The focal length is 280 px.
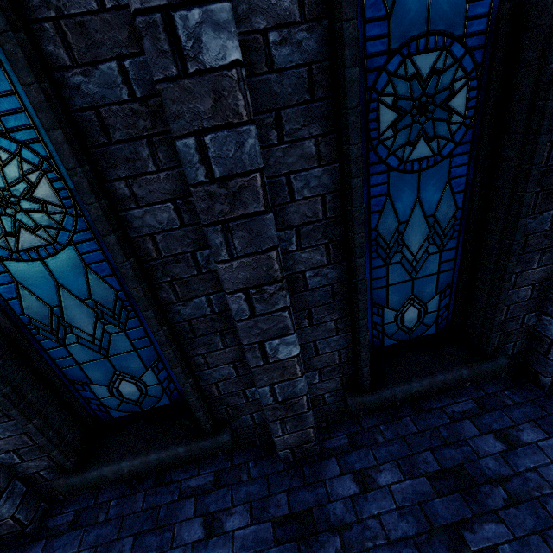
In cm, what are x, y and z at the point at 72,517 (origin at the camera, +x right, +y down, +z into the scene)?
(-213, 251, 289)

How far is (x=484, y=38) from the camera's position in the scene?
1888 mm

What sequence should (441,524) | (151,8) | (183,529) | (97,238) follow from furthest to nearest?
(183,529), (441,524), (97,238), (151,8)

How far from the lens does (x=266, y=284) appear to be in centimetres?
191

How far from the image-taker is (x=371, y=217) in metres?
2.36

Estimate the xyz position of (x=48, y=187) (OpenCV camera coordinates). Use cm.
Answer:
(-155, -60, 188)

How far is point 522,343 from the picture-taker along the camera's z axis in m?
3.09

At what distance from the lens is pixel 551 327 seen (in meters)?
2.80

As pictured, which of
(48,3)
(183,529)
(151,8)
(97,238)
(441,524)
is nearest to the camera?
(151,8)

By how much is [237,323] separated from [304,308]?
65 centimetres

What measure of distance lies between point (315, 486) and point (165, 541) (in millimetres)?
1479

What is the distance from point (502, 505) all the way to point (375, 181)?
2.93 metres

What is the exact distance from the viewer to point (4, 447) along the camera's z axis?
2.57 meters

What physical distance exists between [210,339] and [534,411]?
3.47 m

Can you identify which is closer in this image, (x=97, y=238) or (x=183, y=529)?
(x=97, y=238)

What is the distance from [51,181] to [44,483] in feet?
10.2

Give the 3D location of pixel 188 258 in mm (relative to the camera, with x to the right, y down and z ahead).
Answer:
(-641, -129, 2020)

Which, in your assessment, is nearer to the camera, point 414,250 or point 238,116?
point 238,116

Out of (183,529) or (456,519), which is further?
(183,529)

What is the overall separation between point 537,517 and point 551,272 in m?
2.10

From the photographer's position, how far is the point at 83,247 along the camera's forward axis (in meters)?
2.09

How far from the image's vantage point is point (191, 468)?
3.09 meters

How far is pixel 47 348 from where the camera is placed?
2.44 metres
